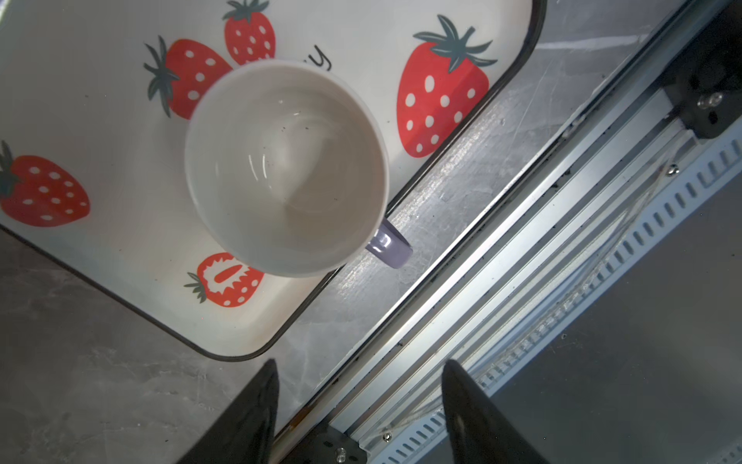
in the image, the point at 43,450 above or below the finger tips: Below
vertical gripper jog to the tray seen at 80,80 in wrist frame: 0.092 m up
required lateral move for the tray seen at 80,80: Left
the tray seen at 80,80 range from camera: 0.169 m
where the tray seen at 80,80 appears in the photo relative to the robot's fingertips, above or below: Above
